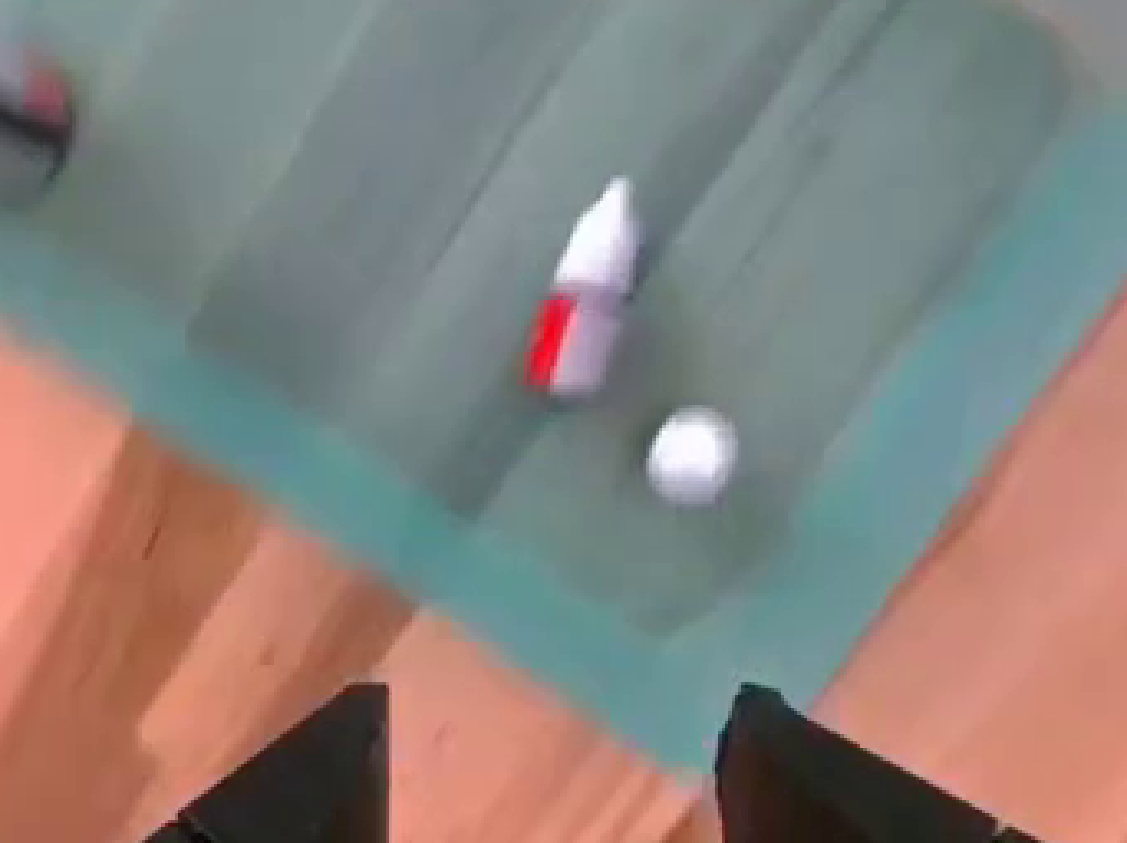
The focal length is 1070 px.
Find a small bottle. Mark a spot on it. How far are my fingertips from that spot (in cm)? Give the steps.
Where the fingertips would meet: at (572, 747), depth: about 11.0 cm
Small bottle: at (591, 281), depth: about 23.8 cm
Forward = object depth - fingertip depth = 23.8 - 11.0 = 12.8 cm
Right of the fingertips: about 1.6 cm
Down from the fingertips: about -8.1 cm
Straight-line distance = sqrt(forward^2 + right^2 + down^2) = sqrt(12.8^2 + 1.6^2 + (-8.1)^2) = 15.2 cm
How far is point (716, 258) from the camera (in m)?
0.25
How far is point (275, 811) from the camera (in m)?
0.07
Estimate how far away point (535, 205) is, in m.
0.26
